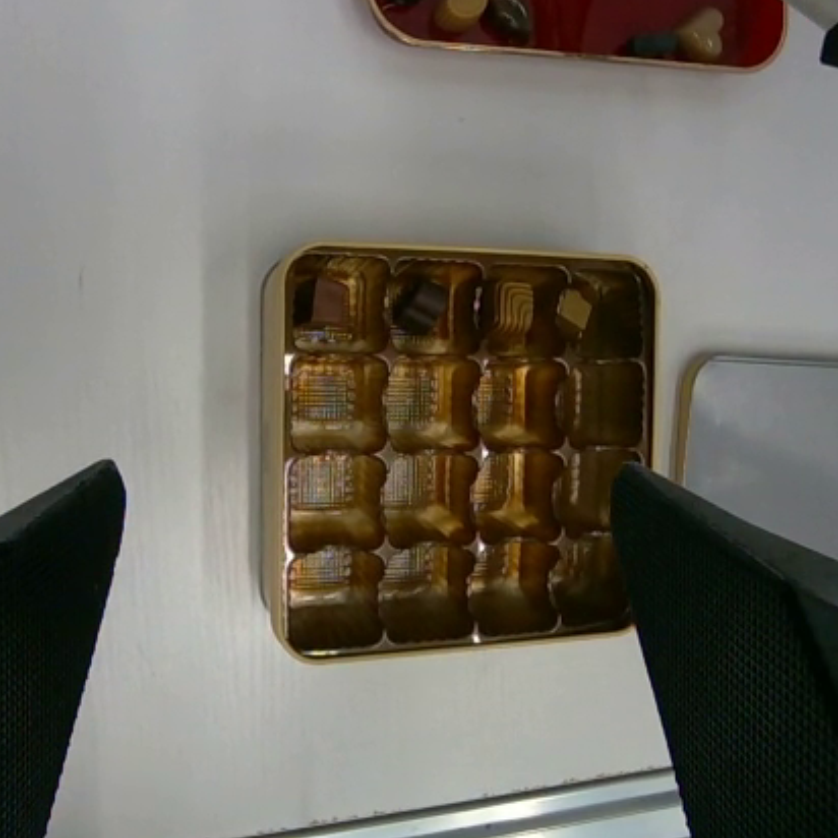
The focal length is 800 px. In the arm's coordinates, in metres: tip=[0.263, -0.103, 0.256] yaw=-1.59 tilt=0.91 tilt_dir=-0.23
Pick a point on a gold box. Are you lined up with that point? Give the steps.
Gold box: at (273, 460)
Spot straight below the gripper: (241, 425)
Error right in the picture ≈ 0.010 m
Error up in the picture ≈ -0.013 m
Picture right, in the arm's axes = (cos(yaw), sin(yaw)) = (cos(-1.59), sin(-1.59)) = (-0.019, -1.000)
Picture up, in the arm's axes = (-sin(yaw), cos(yaw)) = (1.000, -0.019)
Move = error right × picture right + error up × picture up = 0.010 × (-0.019, -1.000) + (-0.013) × (1.000, -0.019) = (-0.013, -0.010) m
New position = tip + move = (0.263, -0.103) + (-0.013, -0.010) = (0.250, -0.113) m
Length of the move = √((-0.013)² + (-0.010)²) = 0.016 m
Lined up (within 0.02 m)? 0.016 < 0.02, so yes
